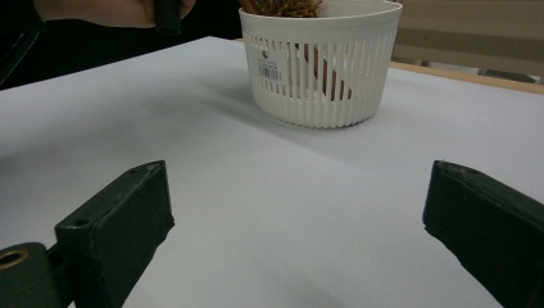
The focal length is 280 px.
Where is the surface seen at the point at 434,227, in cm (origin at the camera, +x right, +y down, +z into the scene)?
(5.0, 2.3, 8.5)

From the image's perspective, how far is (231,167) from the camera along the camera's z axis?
0.768 ft

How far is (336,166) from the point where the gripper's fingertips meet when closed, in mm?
124

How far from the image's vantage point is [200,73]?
439 mm

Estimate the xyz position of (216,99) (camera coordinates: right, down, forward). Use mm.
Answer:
(-70, -69, 354)

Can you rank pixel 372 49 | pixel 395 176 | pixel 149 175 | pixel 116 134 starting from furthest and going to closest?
pixel 116 134, pixel 372 49, pixel 395 176, pixel 149 175

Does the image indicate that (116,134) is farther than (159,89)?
No

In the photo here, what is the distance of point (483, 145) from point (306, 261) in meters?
0.19

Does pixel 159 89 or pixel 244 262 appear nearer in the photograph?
pixel 244 262

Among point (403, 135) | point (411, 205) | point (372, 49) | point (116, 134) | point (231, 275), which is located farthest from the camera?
point (116, 134)

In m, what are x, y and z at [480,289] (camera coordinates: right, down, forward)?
(0.105, 0.068, 0.139)

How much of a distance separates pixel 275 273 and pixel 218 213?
0.198 feet

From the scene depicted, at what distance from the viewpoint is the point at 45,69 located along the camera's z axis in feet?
2.09

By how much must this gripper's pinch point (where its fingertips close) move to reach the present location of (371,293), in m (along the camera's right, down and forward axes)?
(0.042, 0.064, 0.028)

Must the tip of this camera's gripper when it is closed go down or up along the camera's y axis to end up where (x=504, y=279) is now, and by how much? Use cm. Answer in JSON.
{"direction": "down", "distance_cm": 2.2}

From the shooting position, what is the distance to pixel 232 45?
1.874 feet

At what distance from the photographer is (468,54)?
1.19 metres

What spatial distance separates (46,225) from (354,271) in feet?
0.68

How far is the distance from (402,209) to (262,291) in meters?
0.11

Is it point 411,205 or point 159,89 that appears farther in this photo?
point 159,89

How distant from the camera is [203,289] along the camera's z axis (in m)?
0.15

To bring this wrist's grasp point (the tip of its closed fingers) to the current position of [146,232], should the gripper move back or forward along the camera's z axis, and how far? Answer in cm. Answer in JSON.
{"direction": "back", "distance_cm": 3.9}

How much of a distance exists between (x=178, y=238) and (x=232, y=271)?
1.75 inches

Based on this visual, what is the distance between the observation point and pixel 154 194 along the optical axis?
77 mm

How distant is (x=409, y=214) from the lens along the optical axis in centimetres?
18.0

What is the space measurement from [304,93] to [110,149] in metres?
0.19

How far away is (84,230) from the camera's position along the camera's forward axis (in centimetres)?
5.4
